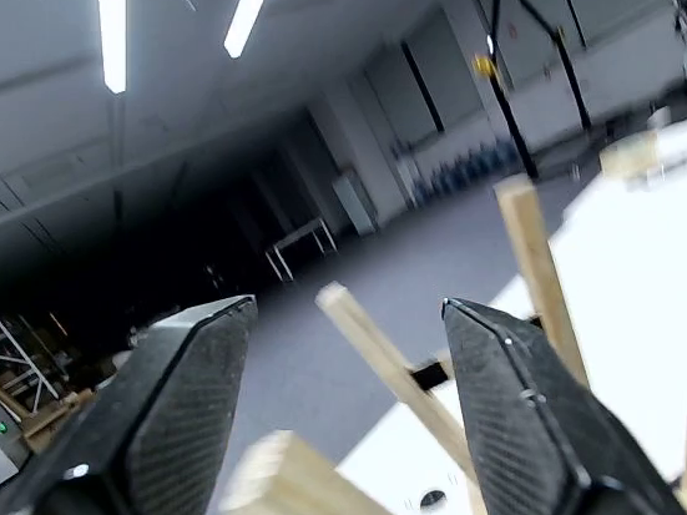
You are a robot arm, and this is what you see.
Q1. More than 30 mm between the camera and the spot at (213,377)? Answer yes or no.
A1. yes

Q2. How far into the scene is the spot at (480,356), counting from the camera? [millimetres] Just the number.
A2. 75

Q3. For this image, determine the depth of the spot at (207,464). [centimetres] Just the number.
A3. 7

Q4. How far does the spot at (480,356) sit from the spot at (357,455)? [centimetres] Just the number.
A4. 46

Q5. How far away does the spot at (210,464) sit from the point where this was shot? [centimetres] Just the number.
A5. 7

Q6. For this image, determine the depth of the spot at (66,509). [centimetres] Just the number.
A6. 5

